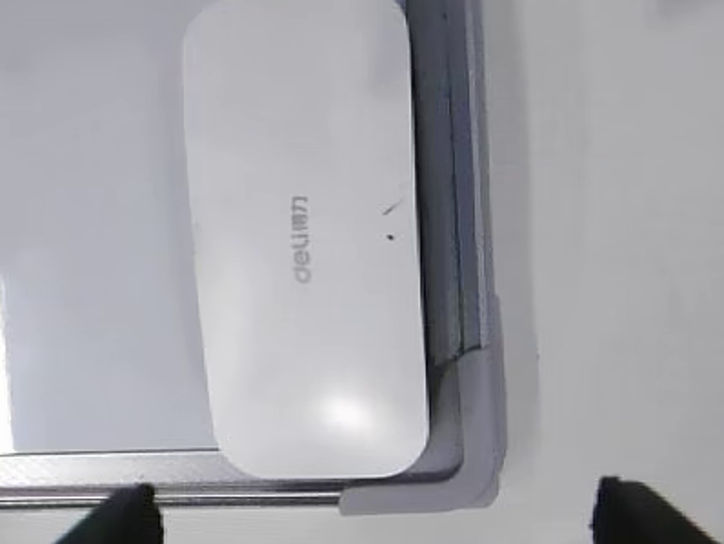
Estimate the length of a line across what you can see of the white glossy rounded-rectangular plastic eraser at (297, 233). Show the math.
True size ≈ 6.0 cm
Edge pixels: (195, 239), (416, 228)
Size in pixels = √((416 − 195)² + (239 − 228)²) = 221 px
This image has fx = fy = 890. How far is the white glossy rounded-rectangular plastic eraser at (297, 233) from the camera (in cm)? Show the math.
Distance = focal length × true size ÷ size in pixels = 890 × 6.0 ÷ 221 = 24.2 cm
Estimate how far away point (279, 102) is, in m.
0.233
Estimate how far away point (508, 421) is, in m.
0.276
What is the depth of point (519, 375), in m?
0.274
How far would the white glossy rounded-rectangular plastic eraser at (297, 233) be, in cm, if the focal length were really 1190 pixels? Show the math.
Distance = focal length × true size ÷ size in pixels = 1190 × 6.0 ÷ 221 = 32.3 cm
